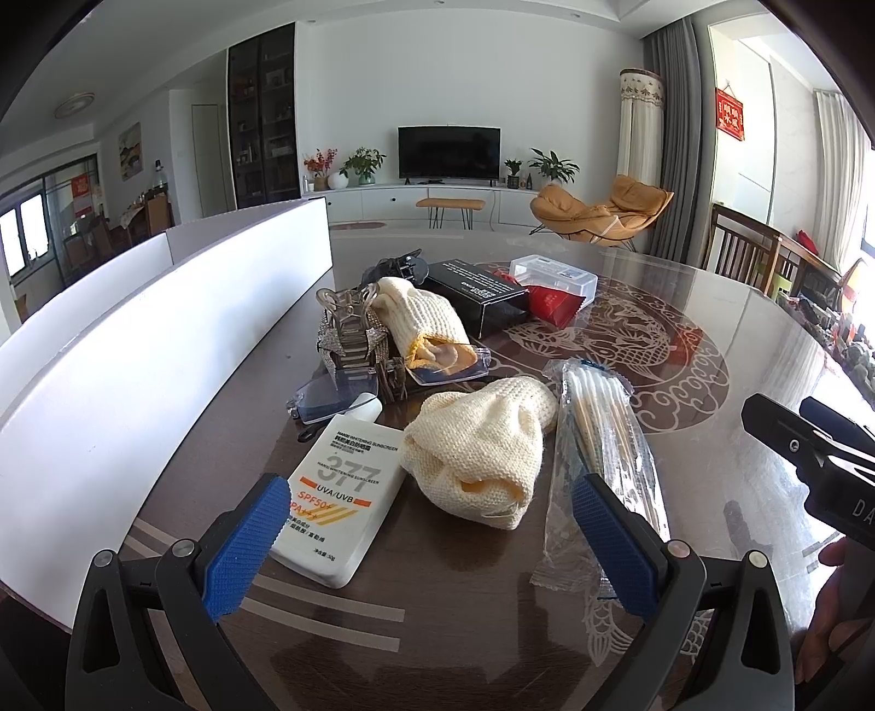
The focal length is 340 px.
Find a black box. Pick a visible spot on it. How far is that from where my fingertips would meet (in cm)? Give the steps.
Where the fingertips would meet: at (427, 468), depth ≈ 13.1 cm
Black box: at (487, 304), depth ≈ 25.5 cm
Ahead = object depth − fingertip depth = 25.5 − 13.1 = 12.4 cm
Right of the fingertips ≈ 4.6 cm
Down from the fingertips ≈ -9.4 cm
Distance = √(ahead² + right² + down²) = √(12.4² + 4.6² + (-9.4)²) = 16.2 cm
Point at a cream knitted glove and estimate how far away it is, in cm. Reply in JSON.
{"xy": [472, 448], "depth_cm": 12.1}
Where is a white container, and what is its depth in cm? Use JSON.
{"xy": [344, 487], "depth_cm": 14.7}
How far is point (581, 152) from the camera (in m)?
2.22
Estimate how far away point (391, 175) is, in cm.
259.4
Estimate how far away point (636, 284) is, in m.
0.42
